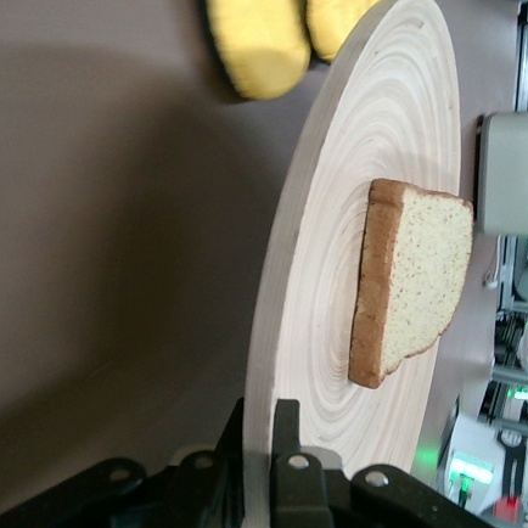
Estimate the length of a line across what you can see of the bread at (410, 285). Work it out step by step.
True size ≈ 10.0 cm
Endpoints: (400, 364), (424, 189)
Size in pixels = sqrt((424 - 400)^2 + (364 - 189)^2) = 177 px
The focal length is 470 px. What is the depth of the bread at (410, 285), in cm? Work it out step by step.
Depth = focal length * true size / size in pixels = 470 * 10.0 / 177 = 26.6 cm
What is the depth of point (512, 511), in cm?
91.4
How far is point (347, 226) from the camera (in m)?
0.23
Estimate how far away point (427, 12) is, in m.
0.21
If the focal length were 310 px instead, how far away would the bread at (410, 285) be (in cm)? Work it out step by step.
Depth = focal length * true size / size in pixels = 310 * 10.0 / 177 = 17.5 cm
